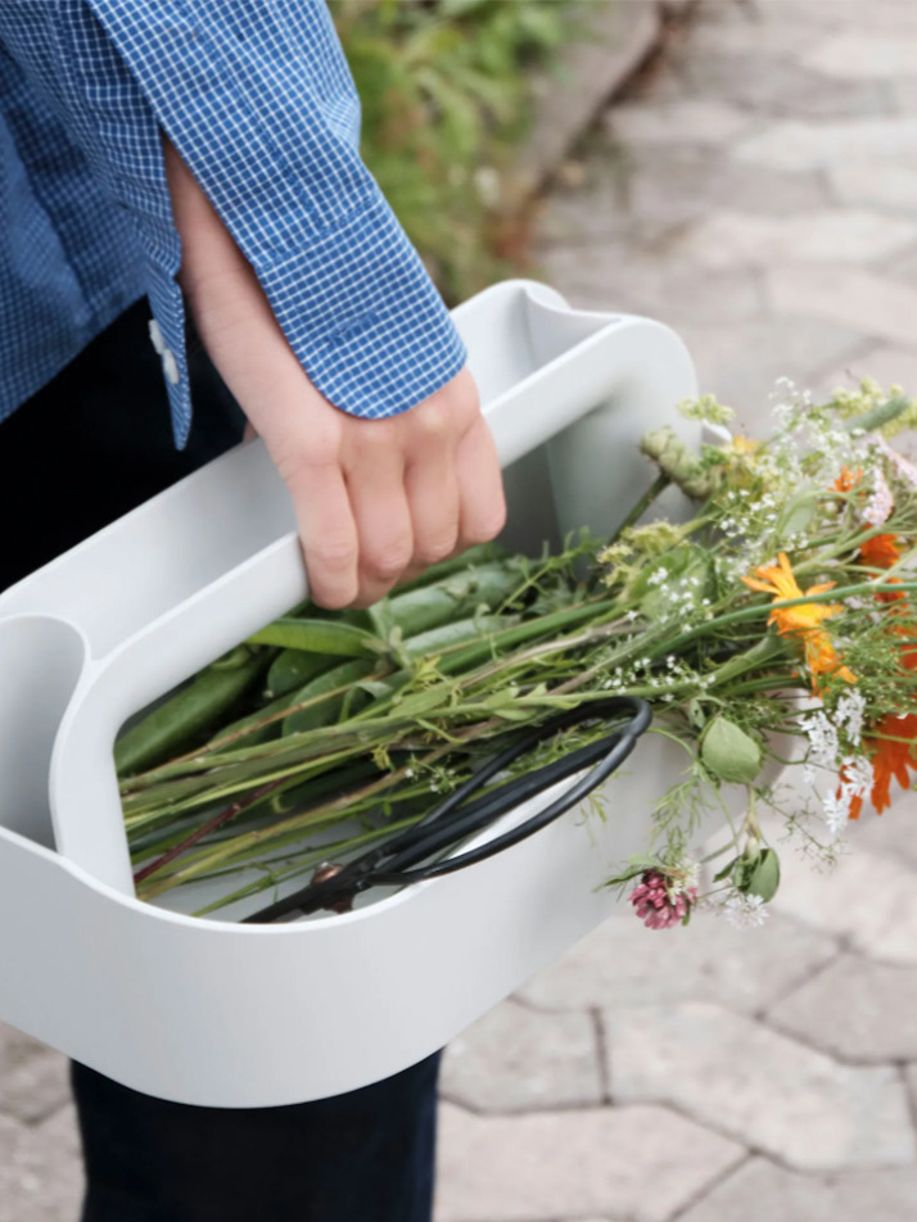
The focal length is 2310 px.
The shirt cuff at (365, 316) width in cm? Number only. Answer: 7.0
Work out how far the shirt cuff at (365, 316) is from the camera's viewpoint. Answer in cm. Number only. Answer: 83.5
